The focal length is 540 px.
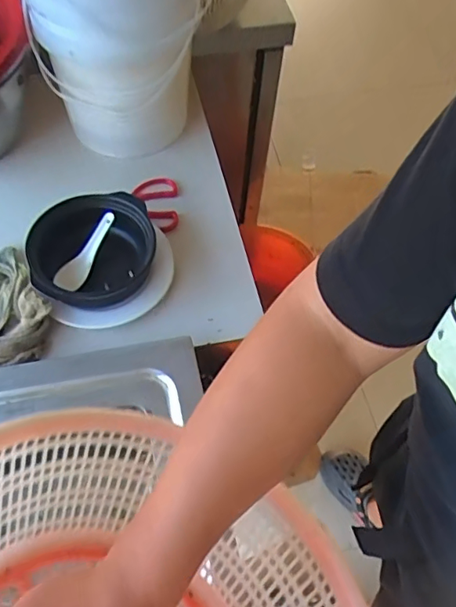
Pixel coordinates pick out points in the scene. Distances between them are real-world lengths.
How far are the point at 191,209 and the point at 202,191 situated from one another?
0.113ft

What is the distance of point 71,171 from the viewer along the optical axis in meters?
0.86

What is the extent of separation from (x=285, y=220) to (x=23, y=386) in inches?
49.80

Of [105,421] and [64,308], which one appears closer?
[105,421]

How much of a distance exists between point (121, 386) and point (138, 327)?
0.293ft

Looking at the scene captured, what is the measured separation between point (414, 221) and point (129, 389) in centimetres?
40.1

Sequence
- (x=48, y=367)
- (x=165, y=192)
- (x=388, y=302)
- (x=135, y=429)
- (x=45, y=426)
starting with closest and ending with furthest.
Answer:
(x=388, y=302)
(x=45, y=426)
(x=135, y=429)
(x=48, y=367)
(x=165, y=192)

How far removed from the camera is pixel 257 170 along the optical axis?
4.187ft

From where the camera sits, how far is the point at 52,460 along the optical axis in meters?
0.41

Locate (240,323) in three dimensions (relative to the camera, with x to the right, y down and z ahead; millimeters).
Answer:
(15, 27, 698)

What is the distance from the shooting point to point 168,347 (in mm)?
644

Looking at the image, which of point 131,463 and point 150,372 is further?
point 150,372

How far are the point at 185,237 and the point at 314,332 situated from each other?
46.1cm

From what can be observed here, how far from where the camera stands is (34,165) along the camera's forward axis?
0.82 meters

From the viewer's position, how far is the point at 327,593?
0.37m

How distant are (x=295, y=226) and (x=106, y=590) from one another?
1533mm

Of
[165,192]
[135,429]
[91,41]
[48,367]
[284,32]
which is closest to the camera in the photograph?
[135,429]

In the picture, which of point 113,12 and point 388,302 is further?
point 113,12

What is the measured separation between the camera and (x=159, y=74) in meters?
0.73

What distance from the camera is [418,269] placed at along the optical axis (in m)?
0.31

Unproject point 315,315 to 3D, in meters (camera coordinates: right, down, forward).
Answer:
(0.055, 0.008, 0.348)

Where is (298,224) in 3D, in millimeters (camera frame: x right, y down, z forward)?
(218, -246, 1750)

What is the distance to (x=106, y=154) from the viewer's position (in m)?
0.85
